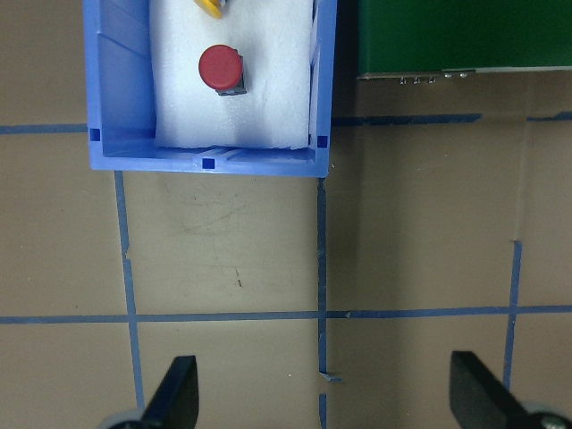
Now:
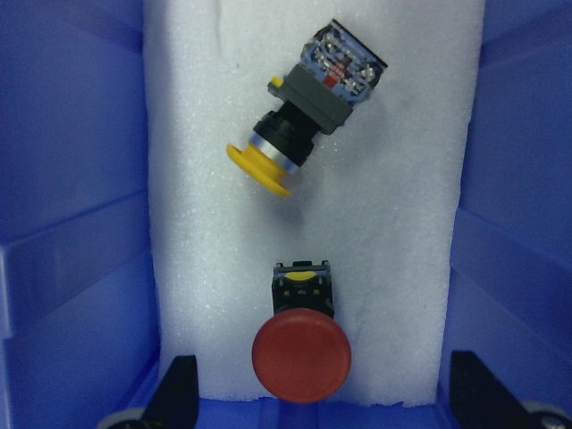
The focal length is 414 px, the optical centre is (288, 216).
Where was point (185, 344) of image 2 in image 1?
[170, 114]
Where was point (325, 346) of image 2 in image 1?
[230, 60]
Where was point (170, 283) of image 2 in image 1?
[161, 78]
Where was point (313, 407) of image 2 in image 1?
[241, 150]
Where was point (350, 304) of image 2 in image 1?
[258, 88]
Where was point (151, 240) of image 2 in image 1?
[151, 53]
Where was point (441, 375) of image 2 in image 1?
[309, 128]
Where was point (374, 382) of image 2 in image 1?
[273, 134]
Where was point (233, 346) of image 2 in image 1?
[196, 114]
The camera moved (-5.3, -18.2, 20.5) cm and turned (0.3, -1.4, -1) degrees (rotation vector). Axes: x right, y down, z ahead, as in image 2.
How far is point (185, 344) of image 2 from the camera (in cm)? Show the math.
Match in image 1: (170, 114)
Lens distortion: small
Corrected for the turn = (170, 114) rotated by (-0.3, 1.4, 1) degrees = (183, 115)
Parallax in y = 115 − 344 = -229 px
Pixels from centre = 115 − 216 = -101 px
Depth = (focal length × move down − pixels from centre × move ahead) ÷ parallax = (414 × (-18.2) − (-101) × 20.5) ÷ (-229) = (-7534.8 − (-2070.5)) ÷ (-229) = -5464.3 ÷ (-229) = 23.9 cm
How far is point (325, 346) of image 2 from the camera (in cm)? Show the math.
Match in image 1: (230, 60)
Lens distortion: small
Corrected for the turn = (230, 60) rotated by (-0.3, 1.4, 1) degrees = (243, 62)
Parallax in y = 62 − 346 = -284 px
Pixels from centre = 62 − 216 = -154 px
Depth = (focal length × move down − pixels from centre × move ahead) ÷ parallax = (414 × (-18.2) − (-154) × 20.5) ÷ (-284) = (-7534.8 − (-3157)) ÷ (-284) = -4377.8 ÷ (-284) = 15.4 cm
